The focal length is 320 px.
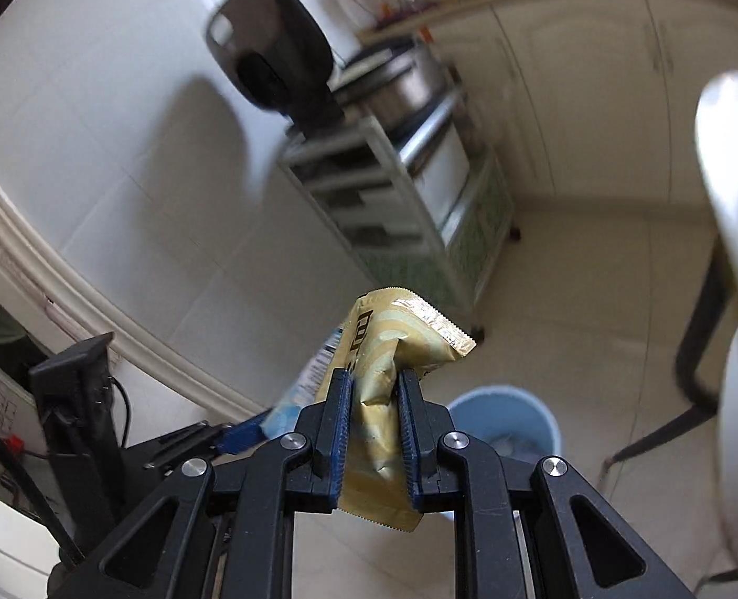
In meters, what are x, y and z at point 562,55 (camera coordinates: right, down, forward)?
(0.473, -0.596, 0.511)

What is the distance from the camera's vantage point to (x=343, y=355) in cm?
14.5

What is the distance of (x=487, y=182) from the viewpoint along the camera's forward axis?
780 mm

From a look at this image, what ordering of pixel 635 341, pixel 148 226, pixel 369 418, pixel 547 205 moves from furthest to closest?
pixel 547 205 → pixel 635 341 → pixel 148 226 → pixel 369 418

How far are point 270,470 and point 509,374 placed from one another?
30.73 inches

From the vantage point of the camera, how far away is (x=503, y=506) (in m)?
0.051

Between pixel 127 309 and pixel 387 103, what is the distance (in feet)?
2.011

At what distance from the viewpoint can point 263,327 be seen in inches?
27.87

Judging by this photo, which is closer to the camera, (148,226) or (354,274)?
(148,226)

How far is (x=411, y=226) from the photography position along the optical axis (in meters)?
0.632

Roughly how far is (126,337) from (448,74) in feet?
2.990

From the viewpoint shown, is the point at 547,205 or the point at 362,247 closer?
the point at 362,247

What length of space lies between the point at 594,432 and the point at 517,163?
79.6 centimetres

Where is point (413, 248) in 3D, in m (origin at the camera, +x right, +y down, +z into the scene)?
(0.096, -0.111, 0.690)

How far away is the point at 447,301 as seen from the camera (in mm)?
807

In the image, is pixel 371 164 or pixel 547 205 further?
pixel 547 205

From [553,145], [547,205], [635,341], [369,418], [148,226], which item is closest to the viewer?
[369,418]

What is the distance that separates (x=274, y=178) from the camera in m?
0.667

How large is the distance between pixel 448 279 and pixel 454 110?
1.341ft

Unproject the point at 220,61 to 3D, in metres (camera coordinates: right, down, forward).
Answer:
(-0.273, -0.439, 0.429)

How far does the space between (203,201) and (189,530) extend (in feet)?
2.134

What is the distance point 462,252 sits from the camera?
711 millimetres

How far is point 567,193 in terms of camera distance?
85.9 cm
